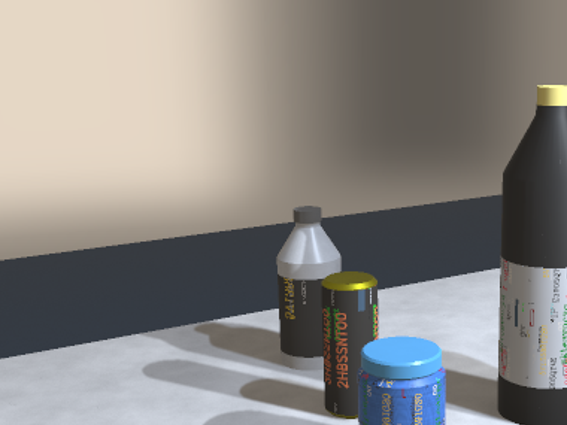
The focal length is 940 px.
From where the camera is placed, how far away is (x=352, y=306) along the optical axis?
0.862 meters

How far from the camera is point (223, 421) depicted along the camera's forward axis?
90.2 cm

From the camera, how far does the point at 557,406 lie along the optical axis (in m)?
0.838

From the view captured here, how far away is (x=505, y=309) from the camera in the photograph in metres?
0.852

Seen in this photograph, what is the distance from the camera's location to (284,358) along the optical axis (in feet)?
3.400

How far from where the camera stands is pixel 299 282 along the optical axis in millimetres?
1001

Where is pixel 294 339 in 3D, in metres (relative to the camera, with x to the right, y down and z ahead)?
(0.012, 0.137, 1.017)

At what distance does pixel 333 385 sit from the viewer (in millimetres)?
886

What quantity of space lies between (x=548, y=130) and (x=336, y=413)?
1.085 ft

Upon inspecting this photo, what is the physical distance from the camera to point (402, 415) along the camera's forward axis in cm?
74.9

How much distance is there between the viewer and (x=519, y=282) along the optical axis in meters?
0.829

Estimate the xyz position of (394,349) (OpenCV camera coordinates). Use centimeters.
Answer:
(9.2, 11.4, 77.6)

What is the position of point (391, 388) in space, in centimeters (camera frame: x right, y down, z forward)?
(8.6, 14.1, 74.6)
